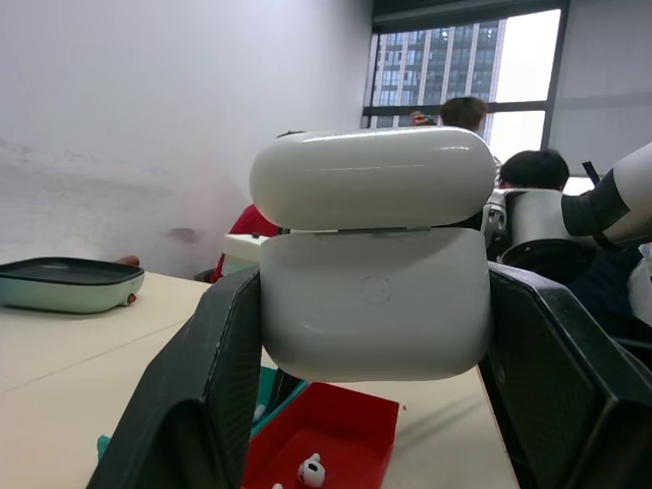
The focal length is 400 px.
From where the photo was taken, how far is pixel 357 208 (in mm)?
82

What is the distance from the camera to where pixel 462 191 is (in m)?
0.080

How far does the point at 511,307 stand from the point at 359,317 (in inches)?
1.24

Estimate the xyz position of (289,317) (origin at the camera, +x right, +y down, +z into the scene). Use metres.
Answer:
(-0.007, 0.015, 0.088)

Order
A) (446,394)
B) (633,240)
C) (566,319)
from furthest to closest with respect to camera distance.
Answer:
(446,394), (633,240), (566,319)

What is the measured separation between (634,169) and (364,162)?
318mm

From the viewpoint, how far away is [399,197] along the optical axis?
8.1cm

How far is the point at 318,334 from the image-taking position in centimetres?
8.4

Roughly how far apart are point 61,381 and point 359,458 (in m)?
0.277

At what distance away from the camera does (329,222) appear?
86 millimetres

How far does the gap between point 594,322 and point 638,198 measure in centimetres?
29.7

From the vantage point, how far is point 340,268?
0.288 ft

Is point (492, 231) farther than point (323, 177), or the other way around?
point (492, 231)

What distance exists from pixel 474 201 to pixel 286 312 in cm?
4.6

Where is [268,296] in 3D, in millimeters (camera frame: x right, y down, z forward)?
(-12, 11, 93)

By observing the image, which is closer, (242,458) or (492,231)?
(242,458)

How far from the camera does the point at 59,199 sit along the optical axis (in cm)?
87.4

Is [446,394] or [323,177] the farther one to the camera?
[446,394]

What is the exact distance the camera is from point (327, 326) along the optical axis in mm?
84

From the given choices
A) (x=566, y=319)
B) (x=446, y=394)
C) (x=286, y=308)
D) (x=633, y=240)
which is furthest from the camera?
(x=446, y=394)

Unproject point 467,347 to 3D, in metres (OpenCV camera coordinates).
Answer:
(0.029, 0.020, 0.081)

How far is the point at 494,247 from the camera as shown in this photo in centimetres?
33.6

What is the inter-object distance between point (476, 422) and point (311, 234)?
14.73 inches
